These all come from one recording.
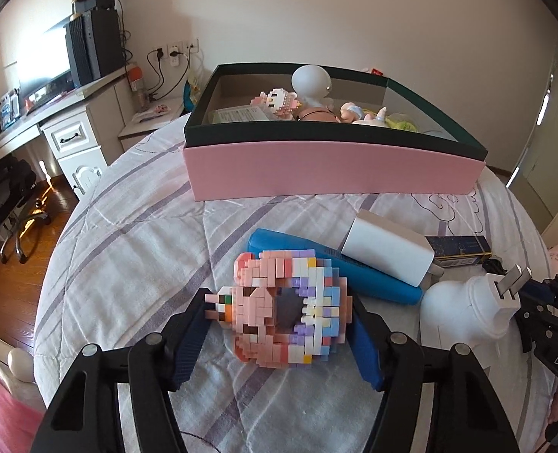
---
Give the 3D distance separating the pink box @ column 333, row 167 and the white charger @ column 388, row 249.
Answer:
around 7.6 centimetres
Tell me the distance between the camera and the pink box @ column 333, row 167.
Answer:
around 16.1 centimetres
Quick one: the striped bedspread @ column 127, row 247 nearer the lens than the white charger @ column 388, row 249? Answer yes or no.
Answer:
no
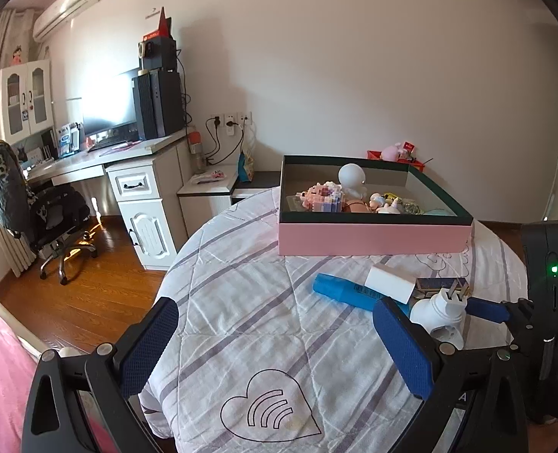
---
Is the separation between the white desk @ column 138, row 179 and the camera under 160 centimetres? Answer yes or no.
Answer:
yes
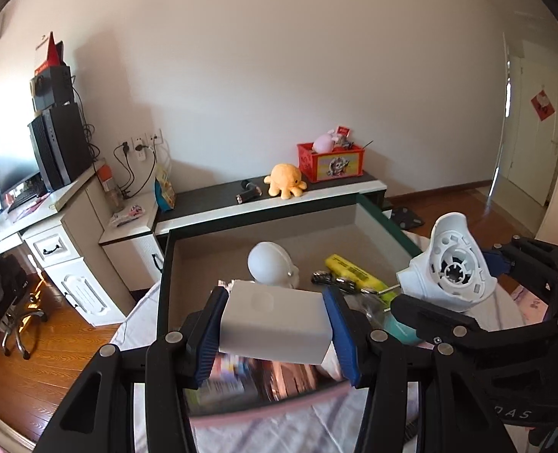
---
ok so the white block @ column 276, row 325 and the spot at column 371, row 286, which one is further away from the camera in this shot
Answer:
the spot at column 371, row 286
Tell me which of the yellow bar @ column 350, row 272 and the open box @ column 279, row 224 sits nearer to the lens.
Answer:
the yellow bar
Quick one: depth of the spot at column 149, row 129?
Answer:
around 102.1 centimetres
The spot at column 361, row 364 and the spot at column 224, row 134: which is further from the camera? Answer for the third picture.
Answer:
the spot at column 224, row 134
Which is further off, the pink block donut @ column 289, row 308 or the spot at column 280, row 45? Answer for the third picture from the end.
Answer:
the spot at column 280, row 45
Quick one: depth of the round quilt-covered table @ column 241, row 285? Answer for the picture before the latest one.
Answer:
around 23.8 centimetres
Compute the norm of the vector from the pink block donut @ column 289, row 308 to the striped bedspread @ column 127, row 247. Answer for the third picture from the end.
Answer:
around 11.2 centimetres
